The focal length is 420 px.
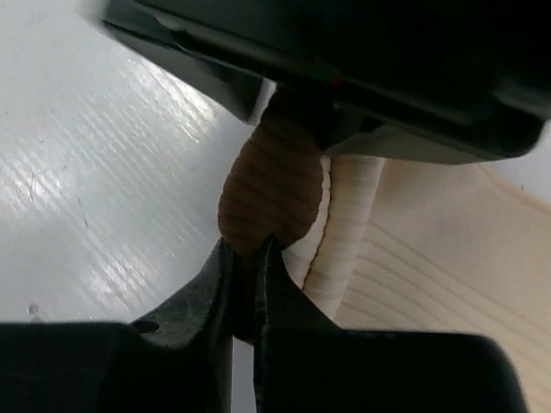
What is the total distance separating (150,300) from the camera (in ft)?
0.521

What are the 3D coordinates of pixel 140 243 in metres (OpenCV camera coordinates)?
(-0.052, 0.014, 0.160)

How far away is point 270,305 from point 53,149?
0.117 m

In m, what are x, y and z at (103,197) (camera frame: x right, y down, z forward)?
(-0.066, -0.003, 0.159)

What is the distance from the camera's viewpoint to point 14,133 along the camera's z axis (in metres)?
0.157

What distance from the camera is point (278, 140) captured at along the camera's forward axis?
0.125 meters

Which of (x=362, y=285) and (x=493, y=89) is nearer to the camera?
(x=493, y=89)

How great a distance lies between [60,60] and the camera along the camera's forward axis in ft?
0.526

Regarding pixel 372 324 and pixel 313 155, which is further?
pixel 372 324

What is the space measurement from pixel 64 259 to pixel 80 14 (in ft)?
0.318

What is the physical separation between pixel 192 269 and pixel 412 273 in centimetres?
8.8

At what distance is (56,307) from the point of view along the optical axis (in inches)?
6.09

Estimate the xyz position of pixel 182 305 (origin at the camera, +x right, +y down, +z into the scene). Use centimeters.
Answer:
(-2.0, 2.1, 8.8)

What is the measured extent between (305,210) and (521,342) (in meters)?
0.116

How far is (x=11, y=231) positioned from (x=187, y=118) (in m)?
0.079

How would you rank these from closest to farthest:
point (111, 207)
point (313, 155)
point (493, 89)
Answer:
point (493, 89) < point (313, 155) < point (111, 207)

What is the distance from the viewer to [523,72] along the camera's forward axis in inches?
2.00

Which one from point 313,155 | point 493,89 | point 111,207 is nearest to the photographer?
point 493,89

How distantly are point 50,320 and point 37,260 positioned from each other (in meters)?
0.023

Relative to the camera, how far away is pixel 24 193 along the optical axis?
156mm

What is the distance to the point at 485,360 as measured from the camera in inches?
1.29

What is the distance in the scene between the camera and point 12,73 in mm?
158

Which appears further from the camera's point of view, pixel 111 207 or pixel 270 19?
pixel 111 207
